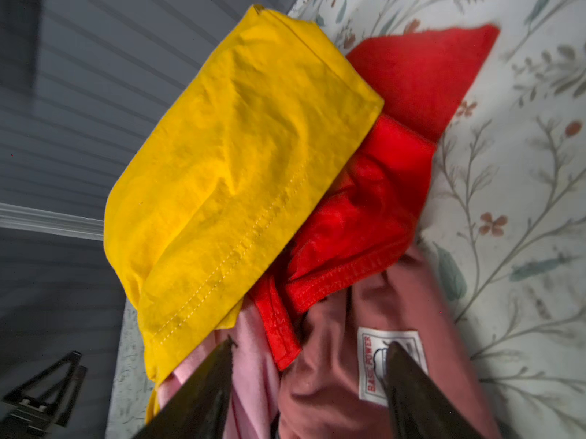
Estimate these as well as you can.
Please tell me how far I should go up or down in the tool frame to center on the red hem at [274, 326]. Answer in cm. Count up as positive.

-3.6

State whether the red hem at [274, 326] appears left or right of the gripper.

left

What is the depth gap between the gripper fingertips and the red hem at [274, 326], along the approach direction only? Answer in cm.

4.2

